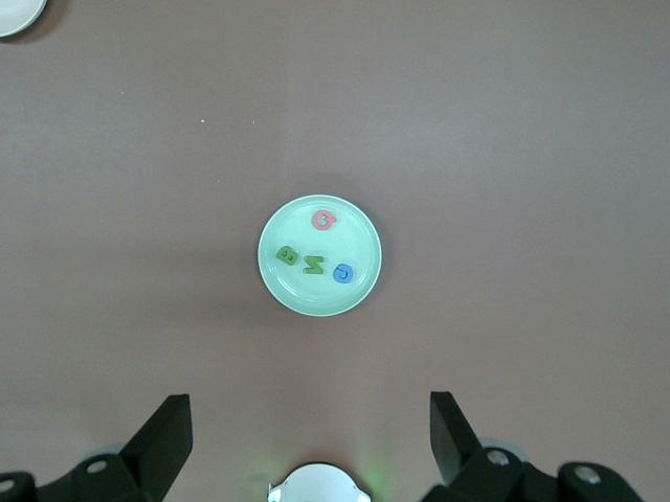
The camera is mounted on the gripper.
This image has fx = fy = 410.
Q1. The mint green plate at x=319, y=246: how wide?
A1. 0.20 m

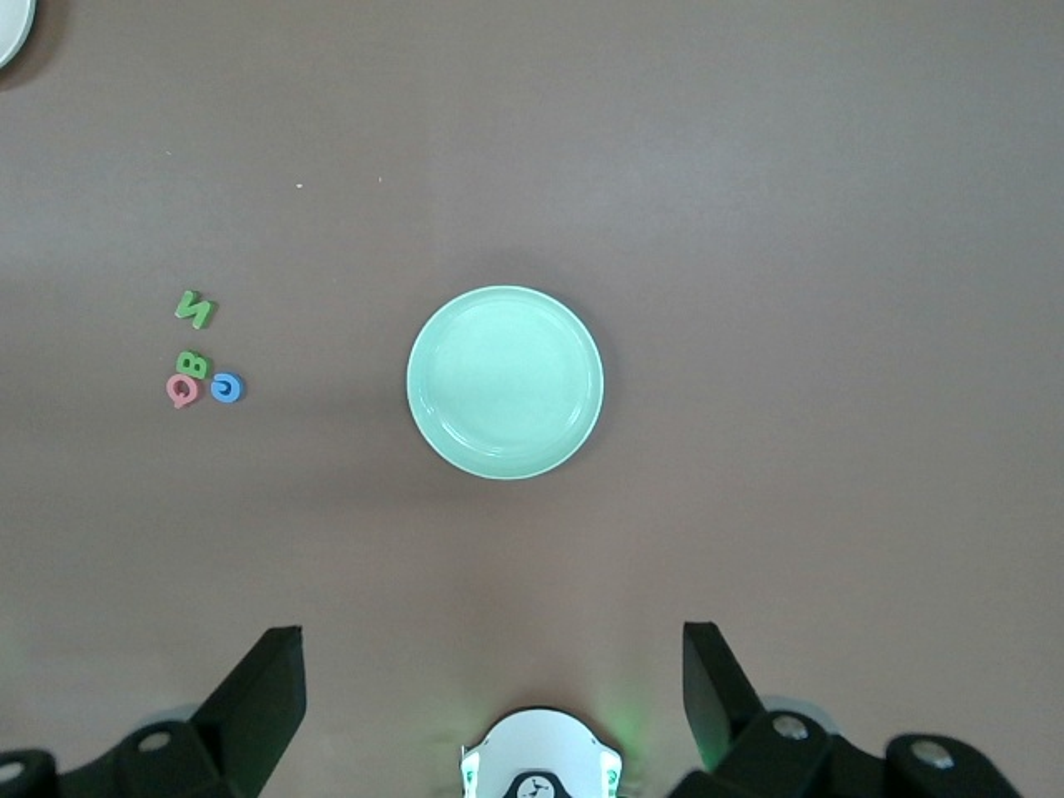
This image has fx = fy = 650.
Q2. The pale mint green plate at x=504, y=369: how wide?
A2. 0.20 m

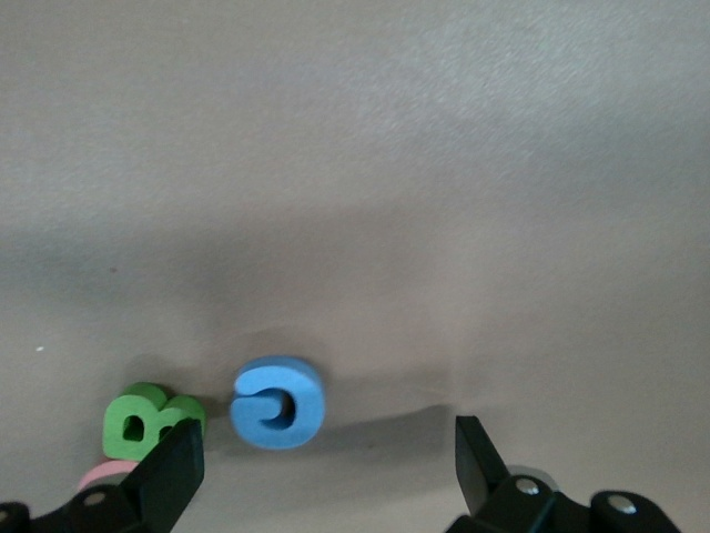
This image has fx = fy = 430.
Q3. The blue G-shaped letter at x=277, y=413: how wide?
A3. 0.03 m

